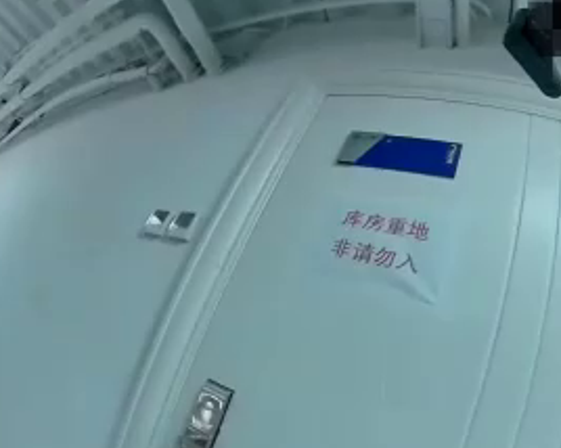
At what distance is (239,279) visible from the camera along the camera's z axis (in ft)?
2.329

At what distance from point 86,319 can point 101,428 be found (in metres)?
0.338

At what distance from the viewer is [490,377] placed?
0.399 m

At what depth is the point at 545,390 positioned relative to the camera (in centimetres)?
35.1

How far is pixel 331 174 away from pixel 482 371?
1.791 feet

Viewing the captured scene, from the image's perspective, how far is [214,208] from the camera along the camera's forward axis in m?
0.861

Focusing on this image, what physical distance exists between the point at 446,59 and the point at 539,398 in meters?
0.951

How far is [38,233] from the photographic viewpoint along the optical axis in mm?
1334

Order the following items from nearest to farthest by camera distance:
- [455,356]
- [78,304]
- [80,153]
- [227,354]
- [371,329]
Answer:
[455,356]
[371,329]
[227,354]
[78,304]
[80,153]

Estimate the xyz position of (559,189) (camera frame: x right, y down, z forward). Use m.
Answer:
(0.573, -0.120, 0.547)

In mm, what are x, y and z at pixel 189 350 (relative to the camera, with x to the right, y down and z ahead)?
(-208, 266, 651)

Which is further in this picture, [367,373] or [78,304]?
[78,304]

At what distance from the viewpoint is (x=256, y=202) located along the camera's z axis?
0.817m

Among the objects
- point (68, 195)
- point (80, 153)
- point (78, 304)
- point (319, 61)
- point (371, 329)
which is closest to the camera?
point (371, 329)

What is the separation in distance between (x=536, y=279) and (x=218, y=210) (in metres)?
0.729

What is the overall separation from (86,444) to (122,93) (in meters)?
1.774

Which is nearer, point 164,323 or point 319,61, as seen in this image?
point 164,323

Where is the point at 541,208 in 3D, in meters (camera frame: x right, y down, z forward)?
(0.515, -0.070, 0.539)

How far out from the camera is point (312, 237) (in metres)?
0.695

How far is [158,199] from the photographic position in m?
1.001

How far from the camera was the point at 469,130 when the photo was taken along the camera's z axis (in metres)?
0.714

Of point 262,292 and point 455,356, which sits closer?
point 455,356

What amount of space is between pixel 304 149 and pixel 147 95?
3.580 ft
